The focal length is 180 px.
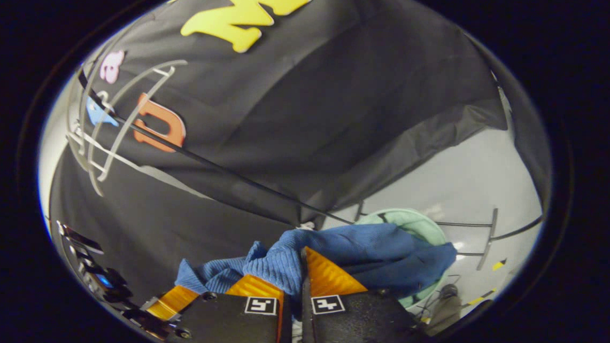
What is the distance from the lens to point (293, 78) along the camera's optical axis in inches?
20.43

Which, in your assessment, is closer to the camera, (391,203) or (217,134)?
(217,134)

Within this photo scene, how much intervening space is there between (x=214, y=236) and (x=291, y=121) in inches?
26.95

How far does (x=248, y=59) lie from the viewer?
16.87 inches

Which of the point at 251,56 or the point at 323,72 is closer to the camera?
the point at 251,56

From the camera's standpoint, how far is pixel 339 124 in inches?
28.39

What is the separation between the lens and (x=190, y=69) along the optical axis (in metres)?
0.394

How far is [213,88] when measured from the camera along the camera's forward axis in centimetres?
49.0

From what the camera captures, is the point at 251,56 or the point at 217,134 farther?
the point at 217,134

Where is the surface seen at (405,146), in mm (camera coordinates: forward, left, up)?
(867, -578, 173)

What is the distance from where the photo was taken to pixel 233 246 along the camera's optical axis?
0.742 meters

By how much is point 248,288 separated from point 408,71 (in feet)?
2.739

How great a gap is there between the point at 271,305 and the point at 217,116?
0.706 m

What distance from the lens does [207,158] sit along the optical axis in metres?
0.764

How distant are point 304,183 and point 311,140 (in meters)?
0.367

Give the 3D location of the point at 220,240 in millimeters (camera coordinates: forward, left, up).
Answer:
(700, 404, -372)

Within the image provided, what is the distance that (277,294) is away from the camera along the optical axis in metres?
0.072
